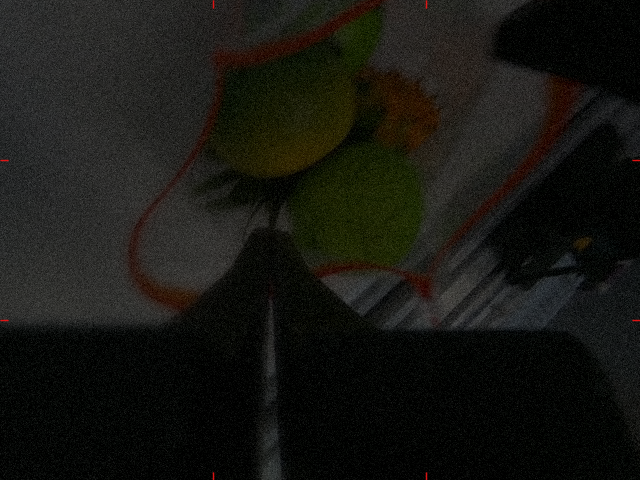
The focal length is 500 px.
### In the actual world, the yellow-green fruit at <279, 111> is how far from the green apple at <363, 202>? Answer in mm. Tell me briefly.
Straight line: 64 millimetres.

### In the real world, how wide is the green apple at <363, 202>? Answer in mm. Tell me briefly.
The green apple at <363, 202>: about 68 millimetres.

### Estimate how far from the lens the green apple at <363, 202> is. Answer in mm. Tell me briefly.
241 millimetres.

